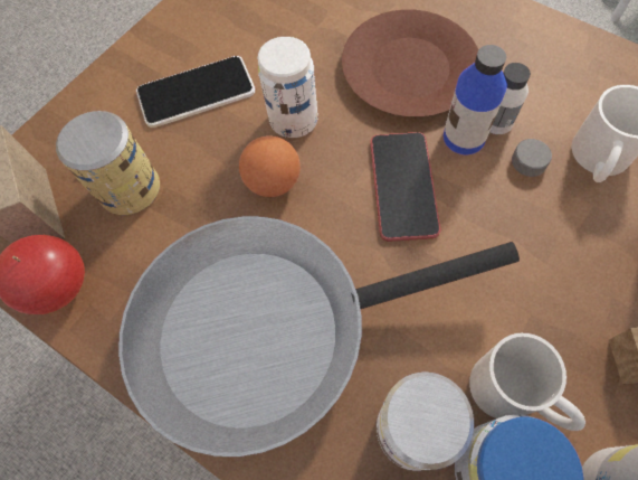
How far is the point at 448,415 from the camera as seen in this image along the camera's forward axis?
1.379 ft

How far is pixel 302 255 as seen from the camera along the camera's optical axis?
58.3cm

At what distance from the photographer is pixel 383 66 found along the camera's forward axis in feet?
2.311

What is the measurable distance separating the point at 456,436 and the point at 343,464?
144 mm

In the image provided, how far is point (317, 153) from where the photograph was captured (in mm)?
658

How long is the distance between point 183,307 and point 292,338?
0.409 feet

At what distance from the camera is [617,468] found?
0.428 m

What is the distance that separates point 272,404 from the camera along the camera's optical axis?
53.5 cm

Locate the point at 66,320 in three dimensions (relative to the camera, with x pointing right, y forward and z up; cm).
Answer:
(-27.4, 58.7, -8.7)

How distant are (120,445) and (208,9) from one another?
96.4 centimetres

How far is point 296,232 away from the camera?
57.0 centimetres

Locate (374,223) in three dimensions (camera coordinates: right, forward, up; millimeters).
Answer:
(67, 614, 20)

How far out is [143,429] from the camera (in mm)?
1232

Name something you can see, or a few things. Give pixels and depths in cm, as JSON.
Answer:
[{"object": "mug", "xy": [606, 140], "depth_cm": 57.4}, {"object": "box", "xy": [9, 187], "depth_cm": 55.0}, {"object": "plate", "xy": [408, 62], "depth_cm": 70.6}, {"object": "phone", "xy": [194, 91], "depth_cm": 69.8}]
